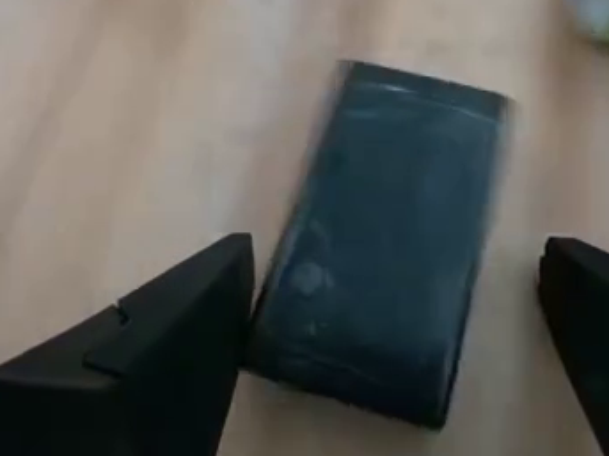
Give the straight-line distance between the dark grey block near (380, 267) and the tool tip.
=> 0.018 meters
